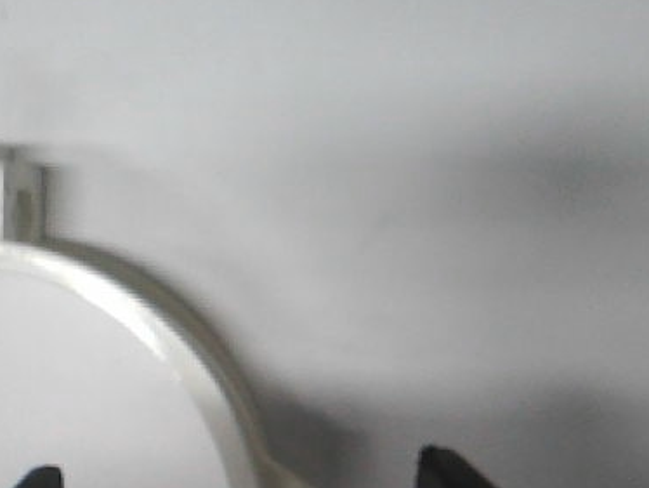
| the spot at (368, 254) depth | 175 millimetres. |
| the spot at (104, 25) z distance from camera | 177 millimetres. |
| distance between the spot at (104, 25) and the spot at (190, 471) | 96 millimetres. |
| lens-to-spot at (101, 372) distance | 182 millimetres. |
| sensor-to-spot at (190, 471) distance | 181 millimetres. |
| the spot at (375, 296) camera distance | 176 millimetres. |
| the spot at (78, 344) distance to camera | 182 millimetres. |
